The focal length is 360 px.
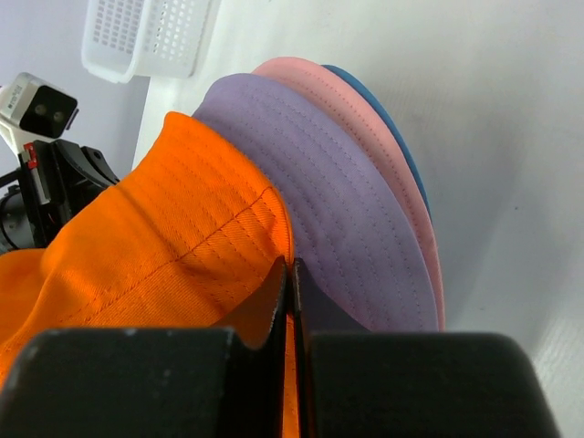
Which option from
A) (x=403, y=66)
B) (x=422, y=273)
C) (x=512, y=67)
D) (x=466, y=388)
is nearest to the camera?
(x=466, y=388)

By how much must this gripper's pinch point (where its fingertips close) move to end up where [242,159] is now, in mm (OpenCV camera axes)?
(-21, -43, 1)

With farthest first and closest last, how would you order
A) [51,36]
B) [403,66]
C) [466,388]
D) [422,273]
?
[51,36], [403,66], [422,273], [466,388]

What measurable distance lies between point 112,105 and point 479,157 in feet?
2.277

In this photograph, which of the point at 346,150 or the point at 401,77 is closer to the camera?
the point at 346,150

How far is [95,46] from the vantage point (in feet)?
2.098

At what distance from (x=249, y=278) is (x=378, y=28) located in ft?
0.980

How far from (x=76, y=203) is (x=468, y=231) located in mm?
311

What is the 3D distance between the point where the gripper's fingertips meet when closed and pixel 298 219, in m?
0.018

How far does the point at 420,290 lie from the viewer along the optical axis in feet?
0.472

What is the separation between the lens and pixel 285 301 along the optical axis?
0.097 metres

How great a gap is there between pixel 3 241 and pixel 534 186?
408 millimetres

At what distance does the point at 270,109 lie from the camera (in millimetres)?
169

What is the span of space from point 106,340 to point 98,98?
790 millimetres

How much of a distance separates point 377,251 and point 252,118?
0.284 feet

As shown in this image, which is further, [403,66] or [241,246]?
[403,66]

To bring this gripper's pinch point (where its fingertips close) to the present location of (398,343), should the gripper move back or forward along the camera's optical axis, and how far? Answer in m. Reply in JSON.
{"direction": "back", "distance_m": 0.116}

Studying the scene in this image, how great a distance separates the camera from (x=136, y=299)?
14.0 cm

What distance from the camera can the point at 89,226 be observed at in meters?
0.155

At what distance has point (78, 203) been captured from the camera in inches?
11.32

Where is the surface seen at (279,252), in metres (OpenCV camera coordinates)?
(-0.007, 0.013, 0.145)

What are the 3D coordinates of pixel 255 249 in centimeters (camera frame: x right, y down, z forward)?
(-1.7, 1.1, 14.6)

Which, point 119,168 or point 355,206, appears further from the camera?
point 119,168

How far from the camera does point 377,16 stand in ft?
1.113

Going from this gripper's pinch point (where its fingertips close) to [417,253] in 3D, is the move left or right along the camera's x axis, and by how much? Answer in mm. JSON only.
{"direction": "right", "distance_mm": 50}

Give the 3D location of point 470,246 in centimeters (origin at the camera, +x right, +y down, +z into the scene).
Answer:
(13.3, 2.0, 27.1)

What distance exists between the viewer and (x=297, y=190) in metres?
0.155
